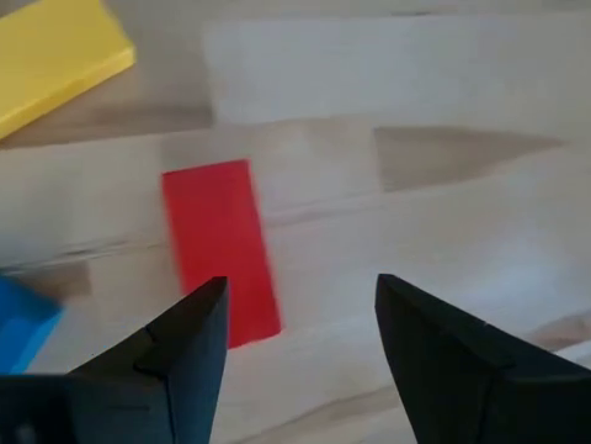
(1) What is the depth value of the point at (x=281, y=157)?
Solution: 16.9 cm
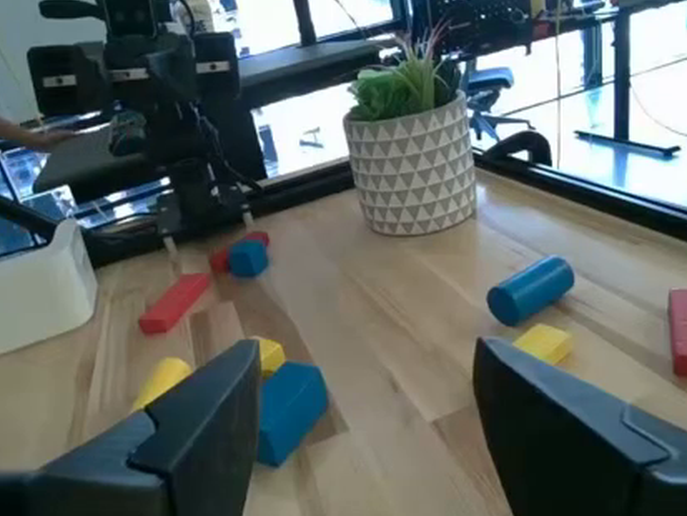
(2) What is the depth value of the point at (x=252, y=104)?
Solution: 109.7 cm
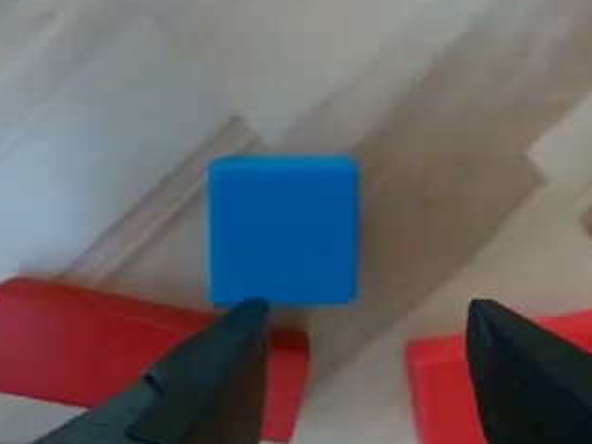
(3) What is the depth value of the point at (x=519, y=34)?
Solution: 14.3 cm
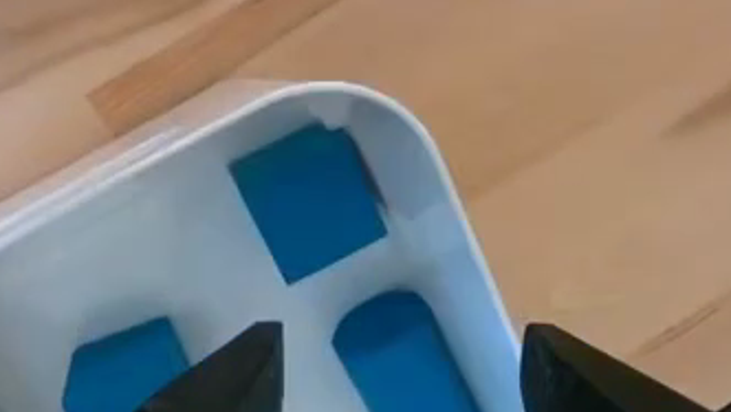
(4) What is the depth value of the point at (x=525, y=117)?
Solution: 22.9 cm
